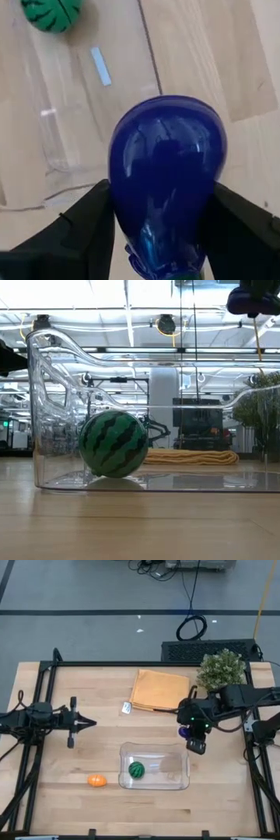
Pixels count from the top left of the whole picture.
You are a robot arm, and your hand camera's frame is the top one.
- the surface at 129,105 vs the surface at 159,200 farther: The surface at 129,105
- farther target (the surface at 139,279, the surface at 120,148): The surface at 139,279
- farther item, the surface at 196,113 vs the surface at 39,154: The surface at 39,154
